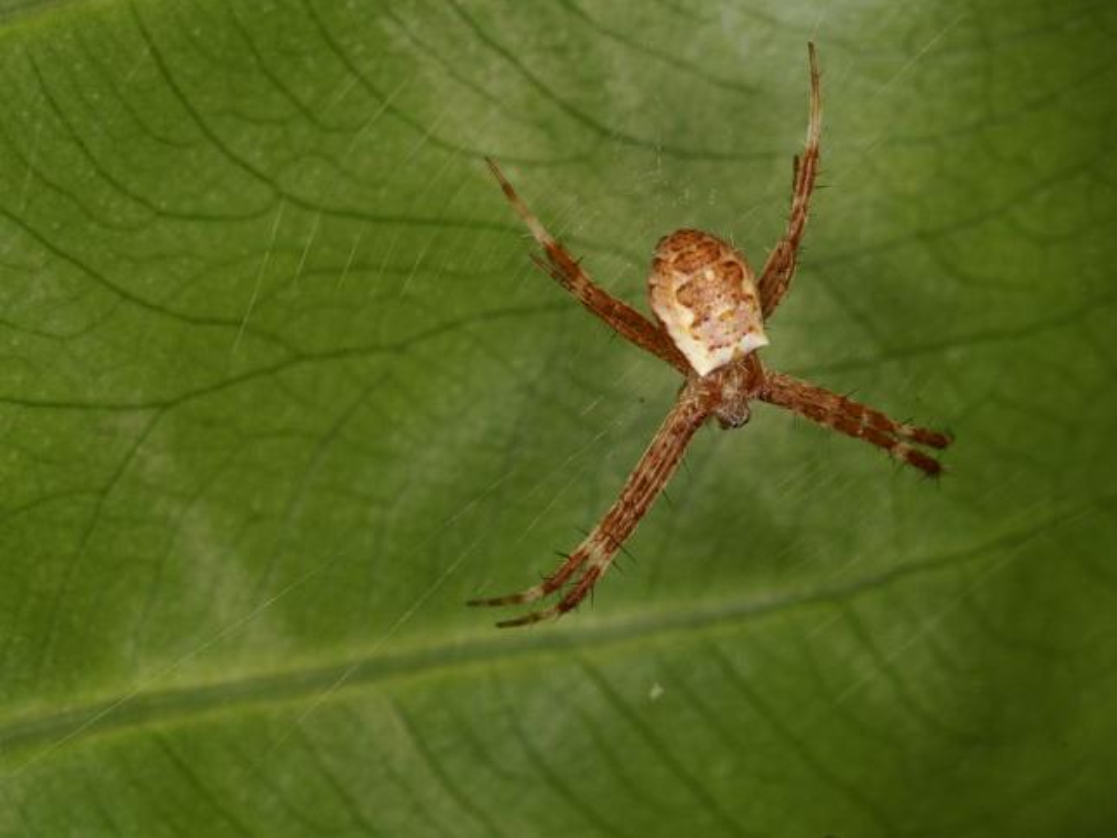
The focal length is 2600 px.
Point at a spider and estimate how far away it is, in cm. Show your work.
Position in the image: (708, 365)
Edges: (526, 625), (812, 42)
Size in the image = √((812 - 526)² + (625 - 42)²) = 649 px
Actual size ≈ 2.5 cm
Distance = focal length · actual size / size in the image = 2600 · 2.5 / 649 = 10.0 cm
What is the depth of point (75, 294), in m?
0.098
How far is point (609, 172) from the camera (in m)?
0.098
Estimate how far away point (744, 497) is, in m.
0.101
